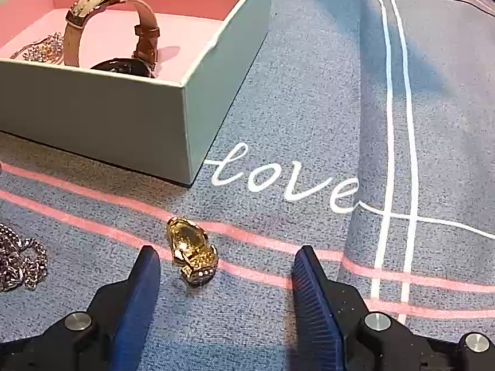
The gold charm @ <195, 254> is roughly 1.4 centimetres across.
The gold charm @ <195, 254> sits 12.0 centimetres from the camera.
